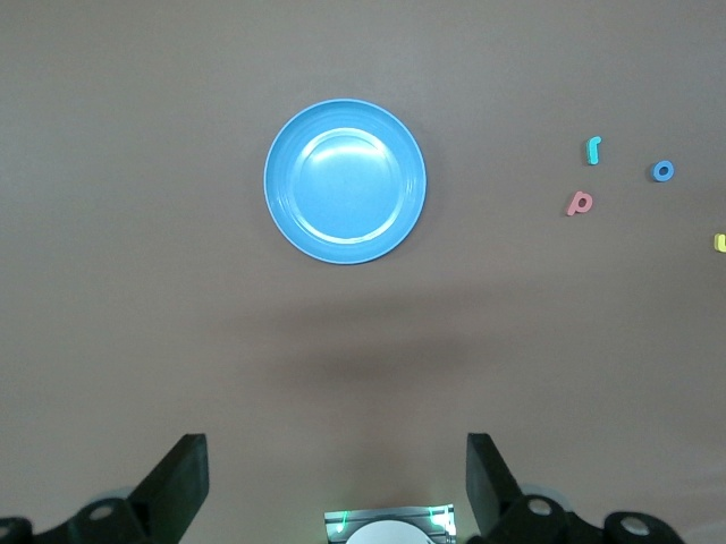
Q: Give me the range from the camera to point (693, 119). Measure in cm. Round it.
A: roughly 54 centimeters
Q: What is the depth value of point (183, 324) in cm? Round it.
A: roughly 60 centimeters
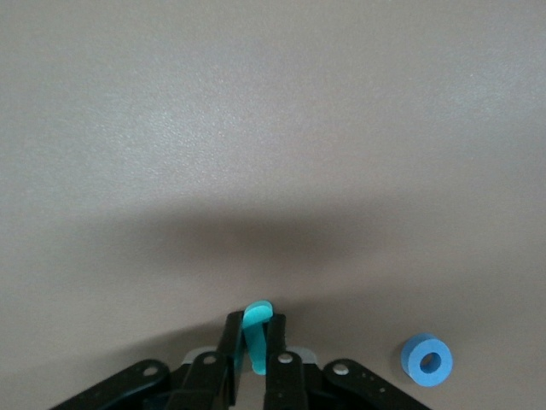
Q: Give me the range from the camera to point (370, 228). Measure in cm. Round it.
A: roughly 17 centimeters
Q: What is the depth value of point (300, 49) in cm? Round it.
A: roughly 16 centimeters
